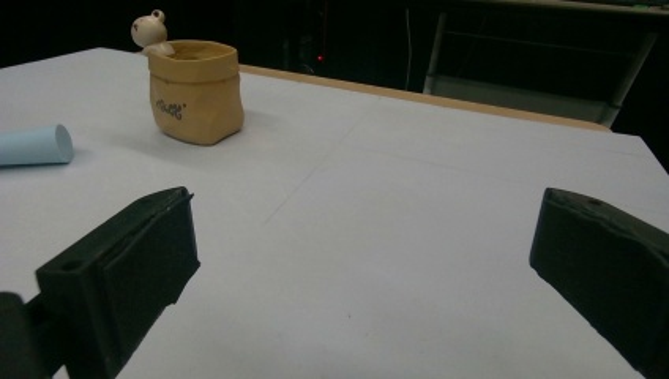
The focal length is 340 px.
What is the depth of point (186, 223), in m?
0.082
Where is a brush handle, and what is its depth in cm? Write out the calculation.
Position in the image: (37, 146)
Opposite edges: (35, 128), (37, 164)
Size in the image = √((37 - 35)² + (164 - 128)²) = 36 px
Physical size ≈ 2.8 cm
Distance = focal length × physical size / size in the image = 340 × 2.8 / 36 = 26.4 cm
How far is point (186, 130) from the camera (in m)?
0.301
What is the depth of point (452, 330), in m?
0.166
